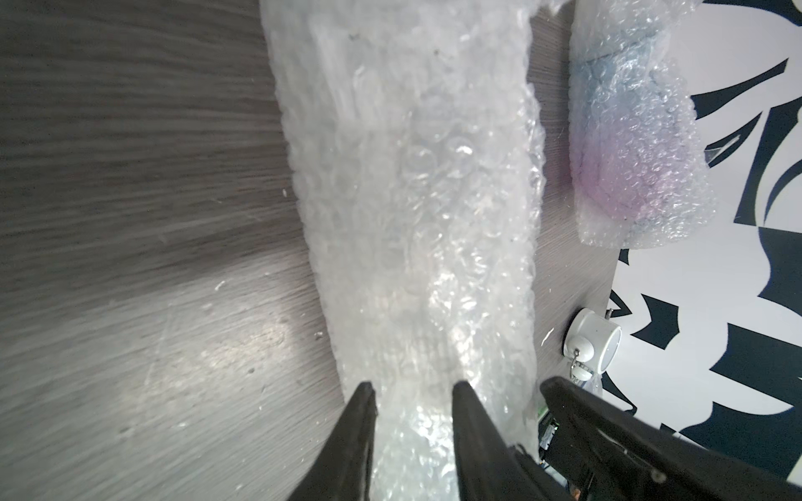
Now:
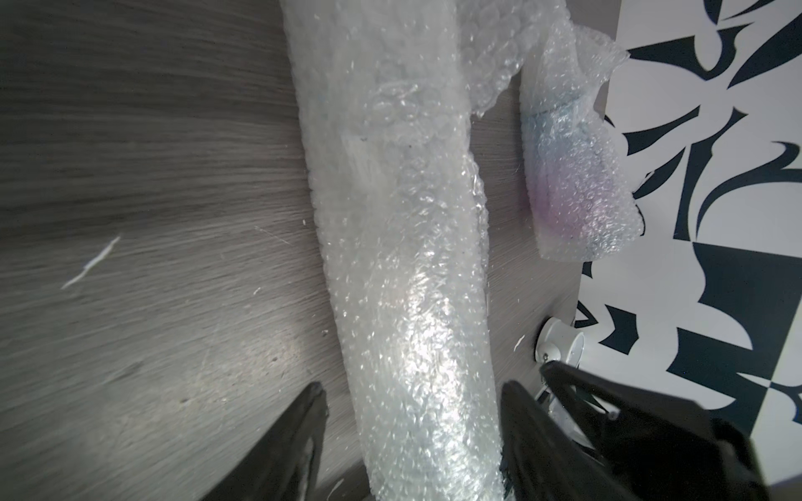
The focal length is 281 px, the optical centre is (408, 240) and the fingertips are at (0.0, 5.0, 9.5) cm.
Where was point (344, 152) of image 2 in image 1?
[322, 65]
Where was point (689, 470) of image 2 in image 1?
out of view
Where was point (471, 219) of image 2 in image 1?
[525, 188]
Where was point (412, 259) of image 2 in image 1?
[434, 250]
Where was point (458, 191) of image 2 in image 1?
[512, 141]
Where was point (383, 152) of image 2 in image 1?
[388, 61]
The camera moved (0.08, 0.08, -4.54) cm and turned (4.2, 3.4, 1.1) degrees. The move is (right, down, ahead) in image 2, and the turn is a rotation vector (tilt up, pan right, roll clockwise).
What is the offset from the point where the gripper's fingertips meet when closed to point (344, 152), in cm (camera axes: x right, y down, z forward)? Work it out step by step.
Same point in image 1: (322, 65)
Lens distortion: small
With the camera's turn undone = (322, 65) rotated by (-4.2, -3.4, -1.1) degrees = (304, 91)
Shift in y = 91 - 152 = -61 px
Pixels from centre = 91 - 240 = -149 px
Depth = (focal length × move down - pixels from centre × move ahead) / shift = (281 × 0.08 - (-149) × (-4.54)) / (-61) = (22.48 - 676.46) / (-61) = -653.98 / (-61) = 10.7 cm
Right of the camera ≈ -2.4 cm
Down from the camera ≈ -3.2 cm
From the fingertips = (right, down, depth) - fingertips = (-2.4, -3.2, 10.7) - (0.0, 5.0, 9.5) = (-2.4, -8.2, 1.2) cm
Is that point where the fingertips would close? no
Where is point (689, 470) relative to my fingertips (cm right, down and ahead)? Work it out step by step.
Same point in image 1: out of view, so can't triangulate
Estimated depth ≈ 14.1 cm
Right of the camera ≈ 14.1 cm
Down from the camera ≈ 10.9 cm
From the fingertips = (right, down, depth) - fingertips = (14.1, 10.9, 14.1) - (0.0, 5.0, 9.5) = (14.1, 5.9, 4.6) cm
Is that point where the fingertips would close? no
